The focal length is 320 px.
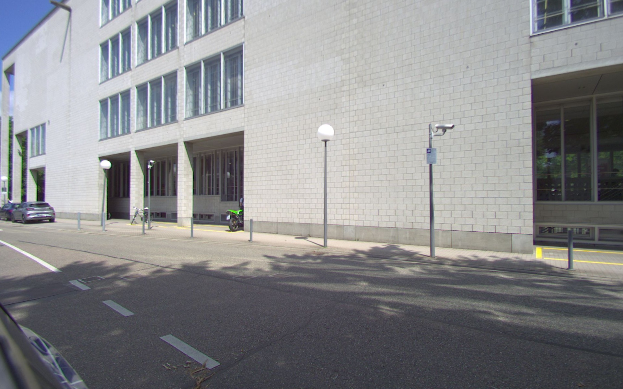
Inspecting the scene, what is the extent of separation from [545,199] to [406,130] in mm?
5075

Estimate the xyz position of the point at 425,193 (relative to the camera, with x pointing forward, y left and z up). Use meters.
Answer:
(10.50, -3.87, 0.00)

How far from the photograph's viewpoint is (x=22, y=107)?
35397mm

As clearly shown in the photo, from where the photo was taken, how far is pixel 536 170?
29.4ft

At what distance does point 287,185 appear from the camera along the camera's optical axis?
13797mm

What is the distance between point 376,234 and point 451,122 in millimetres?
4601

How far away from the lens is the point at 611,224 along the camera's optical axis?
10.2 meters

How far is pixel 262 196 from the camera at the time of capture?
14672 mm

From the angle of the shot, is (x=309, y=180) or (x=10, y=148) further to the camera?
(x=10, y=148)

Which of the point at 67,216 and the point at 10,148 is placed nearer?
the point at 67,216

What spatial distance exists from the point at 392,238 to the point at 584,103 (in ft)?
30.2

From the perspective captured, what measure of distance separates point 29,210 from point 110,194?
6.61 metres

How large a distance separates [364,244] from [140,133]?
17.2 metres

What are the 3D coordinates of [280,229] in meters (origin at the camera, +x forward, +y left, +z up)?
(13.94, 1.11, -1.53)

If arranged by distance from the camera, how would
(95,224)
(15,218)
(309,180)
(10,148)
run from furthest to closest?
1. (10,148)
2. (15,218)
3. (95,224)
4. (309,180)

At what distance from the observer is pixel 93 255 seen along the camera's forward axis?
838cm

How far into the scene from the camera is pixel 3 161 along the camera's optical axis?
4029cm

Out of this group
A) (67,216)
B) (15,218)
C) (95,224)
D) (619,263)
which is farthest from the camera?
(67,216)

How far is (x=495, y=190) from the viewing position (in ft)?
30.8

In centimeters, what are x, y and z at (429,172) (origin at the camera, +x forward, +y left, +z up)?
(1044, -397, 64)

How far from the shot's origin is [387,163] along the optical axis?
11243 millimetres

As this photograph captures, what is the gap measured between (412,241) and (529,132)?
4502mm

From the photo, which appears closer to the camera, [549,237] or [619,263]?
[619,263]
